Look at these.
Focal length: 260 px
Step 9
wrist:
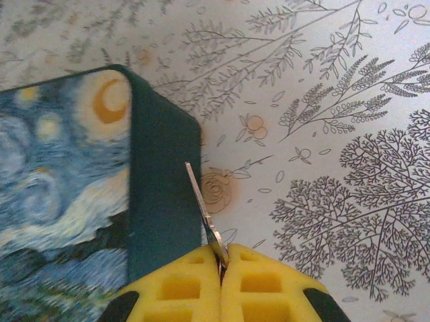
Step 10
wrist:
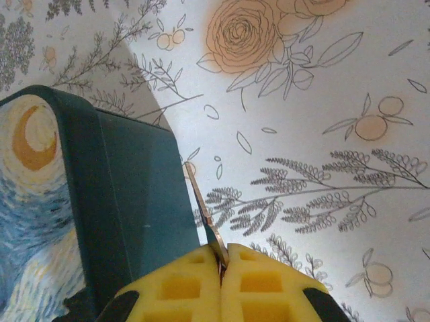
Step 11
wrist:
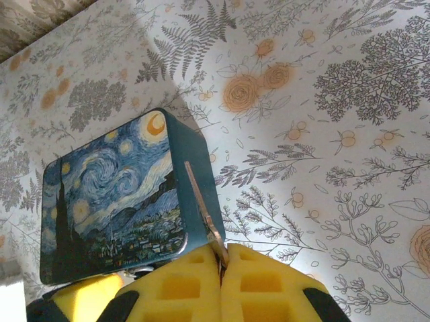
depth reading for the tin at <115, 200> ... 23.2 cm
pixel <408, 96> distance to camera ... 21.6 cm
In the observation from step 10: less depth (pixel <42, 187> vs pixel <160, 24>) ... pixel <42, 187>
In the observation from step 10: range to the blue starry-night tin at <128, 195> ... 9.3 cm
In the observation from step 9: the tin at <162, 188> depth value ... 12.4 cm
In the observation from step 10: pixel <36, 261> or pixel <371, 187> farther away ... pixel <371, 187>
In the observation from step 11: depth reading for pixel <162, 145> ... 22.2 cm
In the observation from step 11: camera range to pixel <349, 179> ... 22.3 cm
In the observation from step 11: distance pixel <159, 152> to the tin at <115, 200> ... 6.0 cm
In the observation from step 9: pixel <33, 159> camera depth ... 12.5 cm
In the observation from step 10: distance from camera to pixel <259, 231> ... 12.8 cm
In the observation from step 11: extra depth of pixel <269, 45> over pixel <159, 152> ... 6.3 cm
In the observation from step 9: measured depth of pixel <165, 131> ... 13.1 cm
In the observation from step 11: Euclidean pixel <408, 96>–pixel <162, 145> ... 21.0 cm
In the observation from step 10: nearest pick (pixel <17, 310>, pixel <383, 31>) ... pixel <17, 310>
